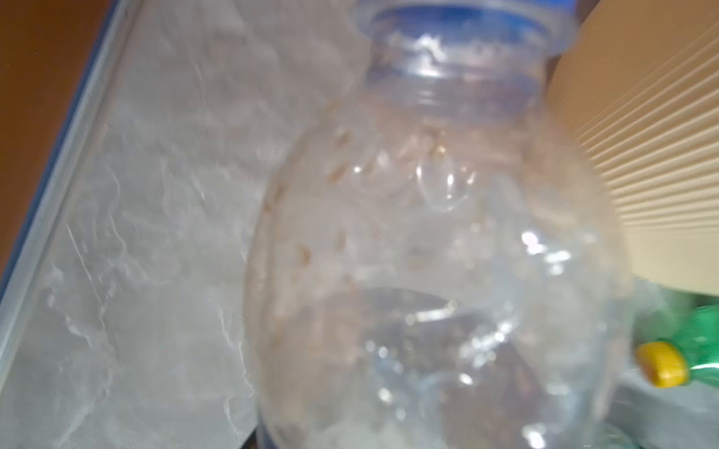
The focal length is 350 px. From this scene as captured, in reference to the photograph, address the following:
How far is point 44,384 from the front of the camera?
267mm

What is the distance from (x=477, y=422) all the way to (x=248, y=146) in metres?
0.264

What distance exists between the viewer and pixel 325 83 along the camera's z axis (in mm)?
298

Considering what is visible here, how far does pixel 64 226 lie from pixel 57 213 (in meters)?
0.017

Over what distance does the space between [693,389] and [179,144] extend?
0.453 metres

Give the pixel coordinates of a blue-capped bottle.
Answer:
(431, 258)

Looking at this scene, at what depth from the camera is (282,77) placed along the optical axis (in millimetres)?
298

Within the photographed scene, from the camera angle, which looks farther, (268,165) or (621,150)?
(268,165)

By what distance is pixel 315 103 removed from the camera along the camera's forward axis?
0.969ft

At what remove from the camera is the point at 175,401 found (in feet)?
0.869

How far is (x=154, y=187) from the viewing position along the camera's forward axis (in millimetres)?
286

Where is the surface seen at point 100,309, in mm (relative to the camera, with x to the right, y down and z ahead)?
(-194, 60, 274)

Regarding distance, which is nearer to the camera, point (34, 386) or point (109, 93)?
point (34, 386)

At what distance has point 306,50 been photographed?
11.87 inches

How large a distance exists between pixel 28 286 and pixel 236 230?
157 mm

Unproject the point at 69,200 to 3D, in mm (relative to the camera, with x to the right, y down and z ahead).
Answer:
(-225, -17, 286)

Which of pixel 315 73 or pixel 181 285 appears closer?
pixel 181 285

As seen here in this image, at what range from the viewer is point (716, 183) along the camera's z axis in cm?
14.3
